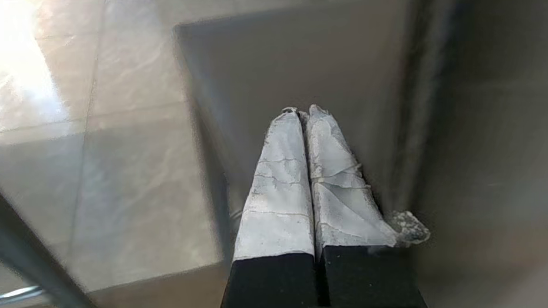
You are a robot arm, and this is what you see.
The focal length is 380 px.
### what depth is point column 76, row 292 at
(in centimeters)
62.0

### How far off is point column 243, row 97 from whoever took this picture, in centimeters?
30.4

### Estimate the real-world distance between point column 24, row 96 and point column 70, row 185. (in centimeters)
49.1

